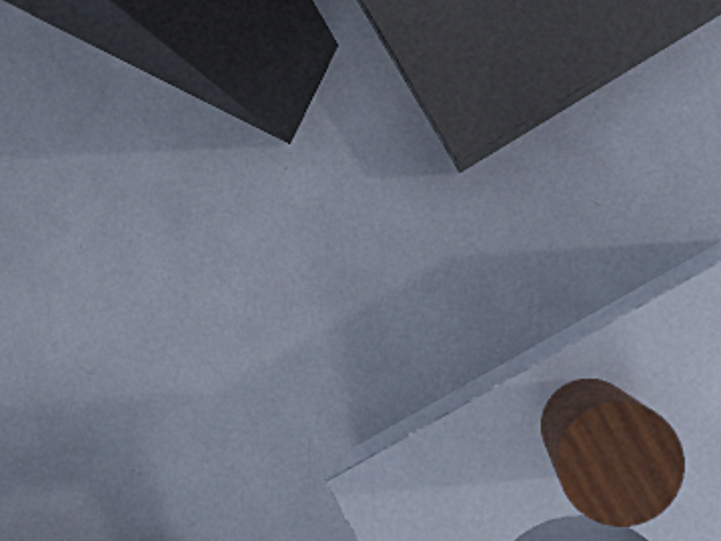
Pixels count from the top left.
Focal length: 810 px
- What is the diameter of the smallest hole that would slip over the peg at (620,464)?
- Approx. 2.2 centimetres.
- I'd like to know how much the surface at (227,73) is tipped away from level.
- Approx. 90°.
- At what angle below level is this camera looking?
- Approx. 81°.
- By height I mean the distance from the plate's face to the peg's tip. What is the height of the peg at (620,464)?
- Approx. 4.3 centimetres.
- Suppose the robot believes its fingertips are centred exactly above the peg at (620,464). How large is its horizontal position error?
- Approx. 4.2 centimetres.
